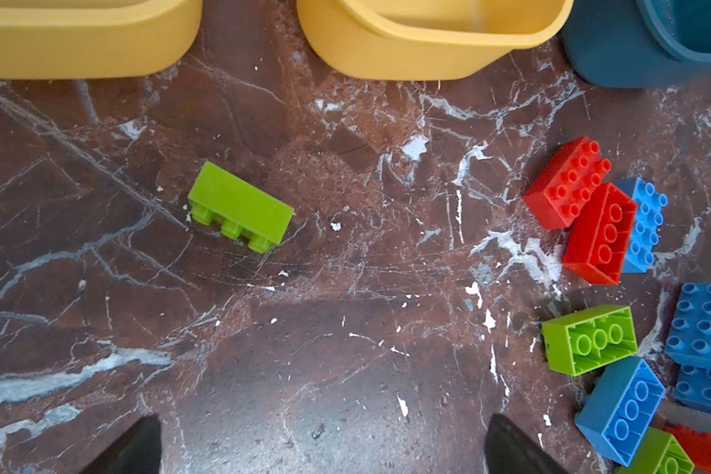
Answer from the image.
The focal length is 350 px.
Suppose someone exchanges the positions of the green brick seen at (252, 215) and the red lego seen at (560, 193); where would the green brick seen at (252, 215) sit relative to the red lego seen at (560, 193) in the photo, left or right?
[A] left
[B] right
[B]
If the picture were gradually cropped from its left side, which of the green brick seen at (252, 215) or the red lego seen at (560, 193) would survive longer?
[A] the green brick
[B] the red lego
[B]
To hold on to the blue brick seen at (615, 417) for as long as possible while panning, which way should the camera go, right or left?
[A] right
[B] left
[A]
